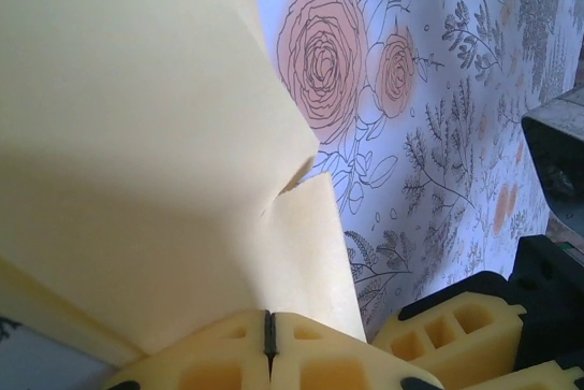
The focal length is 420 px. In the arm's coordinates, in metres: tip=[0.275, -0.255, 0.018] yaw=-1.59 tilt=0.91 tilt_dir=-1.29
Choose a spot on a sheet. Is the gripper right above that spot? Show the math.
Sheet: pixel (97, 115)
Where the gripper would land: (252, 325)
Gap right in the image ≈ -0.035 m
Gap up in the image ≈ 0.050 m
Image right, in the arm's axes = (cos(yaw), sin(yaw)) = (cos(-1.59), sin(-1.59)) = (-0.019, -1.000)
Image up, in the arm's axes = (-sin(yaw), cos(yaw)) = (1.000, -0.019)
Move = gap right × image right + gap up × image up = -0.035 × (-0.019, -1.000) + 0.050 × (1.000, -0.019) = (0.051, 0.034) m
New position = tip + move = (0.275, -0.255) + (0.051, 0.034) = (0.326, -0.221) m
Distance to move = √(0.051² + 0.034²) = 0.061 m
Lined up (within 0.02 m)? 0.061 ≥ 0.02, so no
